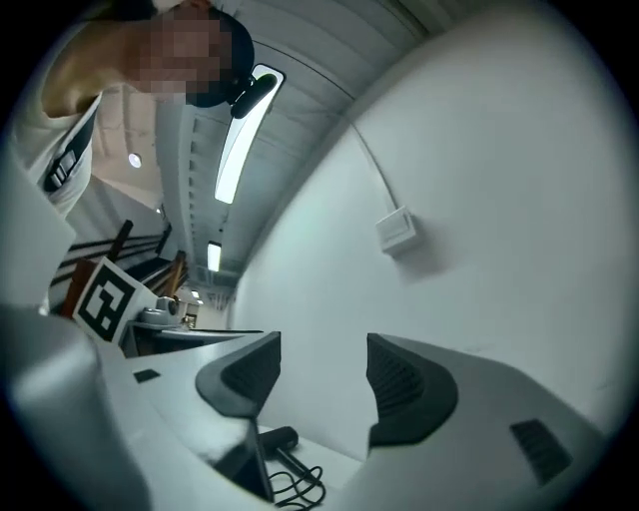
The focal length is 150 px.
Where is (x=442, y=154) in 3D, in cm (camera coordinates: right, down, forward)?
(29.7, -25.6, 26.5)

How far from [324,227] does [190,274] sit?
4461mm

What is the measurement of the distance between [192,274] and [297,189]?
4016 millimetres

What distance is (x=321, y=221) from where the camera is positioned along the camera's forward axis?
2.230 feet

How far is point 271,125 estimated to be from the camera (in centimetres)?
98.8

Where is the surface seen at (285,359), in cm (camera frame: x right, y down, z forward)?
(-17.3, 48.2, 63.0)

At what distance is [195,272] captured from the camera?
10.554ft

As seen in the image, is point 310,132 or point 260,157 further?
point 260,157

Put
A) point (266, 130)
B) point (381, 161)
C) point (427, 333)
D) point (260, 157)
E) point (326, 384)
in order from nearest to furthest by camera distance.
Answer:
point (427, 333)
point (326, 384)
point (381, 161)
point (266, 130)
point (260, 157)

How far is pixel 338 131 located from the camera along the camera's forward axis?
2.775 ft

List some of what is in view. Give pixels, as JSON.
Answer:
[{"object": "hair dryer", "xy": [280, 437]}, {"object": "cord", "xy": [297, 486]}]

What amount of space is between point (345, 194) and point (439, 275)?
462 mm

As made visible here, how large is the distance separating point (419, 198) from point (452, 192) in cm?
7.8

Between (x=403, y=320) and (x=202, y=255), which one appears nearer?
(x=403, y=320)

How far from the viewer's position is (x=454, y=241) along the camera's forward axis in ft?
0.752

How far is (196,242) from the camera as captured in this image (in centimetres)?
239.4

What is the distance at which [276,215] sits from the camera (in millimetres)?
1633

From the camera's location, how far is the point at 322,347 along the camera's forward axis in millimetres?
449
